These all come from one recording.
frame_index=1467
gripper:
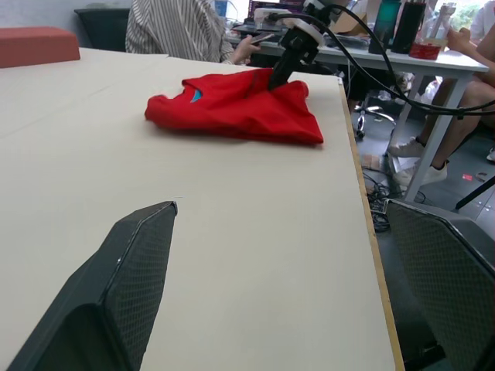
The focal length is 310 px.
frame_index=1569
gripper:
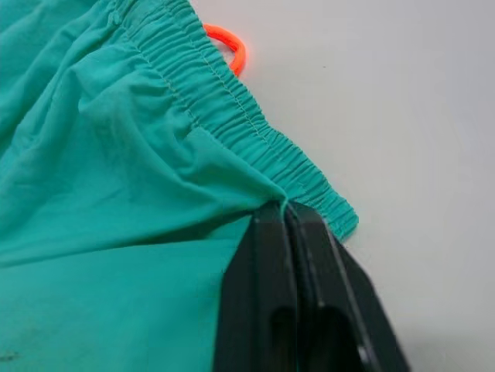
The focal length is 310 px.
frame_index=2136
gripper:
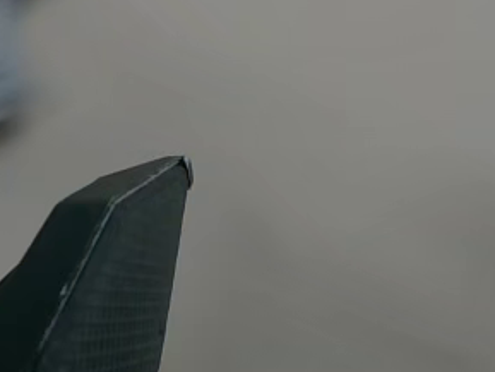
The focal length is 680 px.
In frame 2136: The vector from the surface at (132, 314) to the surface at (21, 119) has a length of 0.10 metres.
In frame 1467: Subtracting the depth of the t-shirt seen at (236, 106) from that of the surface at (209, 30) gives 0.55 metres.
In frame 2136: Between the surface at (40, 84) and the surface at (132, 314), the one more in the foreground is the surface at (132, 314).
